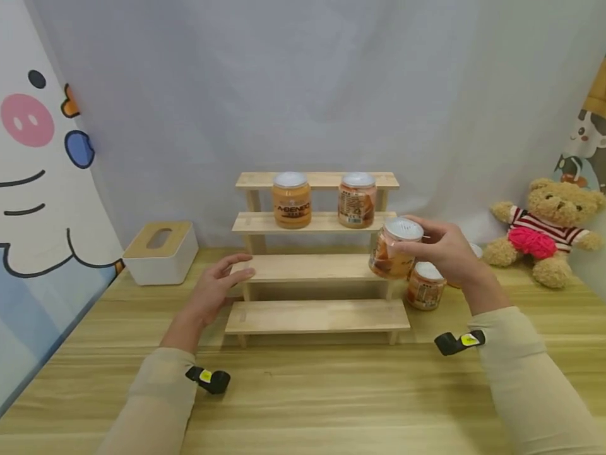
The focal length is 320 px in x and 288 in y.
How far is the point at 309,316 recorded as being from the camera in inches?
21.12

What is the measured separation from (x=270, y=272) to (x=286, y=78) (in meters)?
0.419

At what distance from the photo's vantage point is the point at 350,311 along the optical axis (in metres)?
0.543

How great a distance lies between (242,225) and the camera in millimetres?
578

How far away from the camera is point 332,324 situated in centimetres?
52.0

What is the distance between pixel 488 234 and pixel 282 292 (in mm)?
533

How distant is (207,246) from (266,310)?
0.310 metres

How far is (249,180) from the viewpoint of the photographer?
61.0cm

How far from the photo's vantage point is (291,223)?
21.48 inches

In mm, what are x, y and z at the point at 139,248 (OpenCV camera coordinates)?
(-322, 47, 669)

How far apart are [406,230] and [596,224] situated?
49.8 cm

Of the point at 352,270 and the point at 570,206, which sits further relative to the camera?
the point at 570,206

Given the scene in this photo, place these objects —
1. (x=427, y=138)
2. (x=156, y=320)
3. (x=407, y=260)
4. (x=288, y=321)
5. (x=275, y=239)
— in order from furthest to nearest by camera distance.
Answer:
(x=275, y=239) > (x=427, y=138) > (x=156, y=320) > (x=288, y=321) > (x=407, y=260)

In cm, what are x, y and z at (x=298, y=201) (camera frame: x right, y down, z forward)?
(-0.7, -4.8, 53.1)

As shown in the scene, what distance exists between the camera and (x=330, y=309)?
0.551 meters

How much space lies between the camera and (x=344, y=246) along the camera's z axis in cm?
77.5

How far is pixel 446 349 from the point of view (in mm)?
410

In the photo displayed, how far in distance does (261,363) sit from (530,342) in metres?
0.386

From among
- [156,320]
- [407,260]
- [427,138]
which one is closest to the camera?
[407,260]

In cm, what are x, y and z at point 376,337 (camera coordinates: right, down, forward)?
(12.9, 21.3, 55.2)

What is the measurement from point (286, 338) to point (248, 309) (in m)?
0.086
